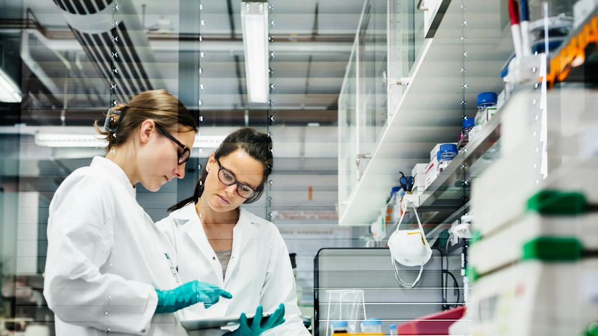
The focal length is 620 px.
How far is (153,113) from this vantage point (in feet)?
7.61

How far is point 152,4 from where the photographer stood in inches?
106

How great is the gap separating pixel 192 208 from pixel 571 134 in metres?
1.60

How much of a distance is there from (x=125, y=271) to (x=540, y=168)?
4.47 ft

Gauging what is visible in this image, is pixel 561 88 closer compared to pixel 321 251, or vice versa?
pixel 561 88

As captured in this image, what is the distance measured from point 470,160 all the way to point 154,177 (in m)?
1.13

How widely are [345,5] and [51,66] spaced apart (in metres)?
1.36

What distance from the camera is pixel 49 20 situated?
2.62 m

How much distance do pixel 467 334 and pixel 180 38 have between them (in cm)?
181

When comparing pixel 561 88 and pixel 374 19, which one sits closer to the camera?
pixel 561 88

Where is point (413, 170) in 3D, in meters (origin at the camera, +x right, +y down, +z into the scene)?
(0.48, 0.01, 2.56)

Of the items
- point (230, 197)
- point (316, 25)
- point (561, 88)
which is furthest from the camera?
point (316, 25)

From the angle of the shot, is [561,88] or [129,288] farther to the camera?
[129,288]

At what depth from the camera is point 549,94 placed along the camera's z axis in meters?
1.34

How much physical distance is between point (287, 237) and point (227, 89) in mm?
647

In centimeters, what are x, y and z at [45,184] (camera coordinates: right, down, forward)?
(-98, 6, 238)

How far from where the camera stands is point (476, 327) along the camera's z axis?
0.93 m

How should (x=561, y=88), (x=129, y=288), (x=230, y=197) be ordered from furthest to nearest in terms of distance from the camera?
(x=230, y=197) → (x=129, y=288) → (x=561, y=88)

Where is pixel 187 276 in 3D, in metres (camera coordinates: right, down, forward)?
(-0.40, 0.39, 2.21)

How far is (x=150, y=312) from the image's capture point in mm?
2002

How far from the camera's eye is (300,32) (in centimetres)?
271

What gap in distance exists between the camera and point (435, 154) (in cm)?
242

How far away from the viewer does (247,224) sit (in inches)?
92.6
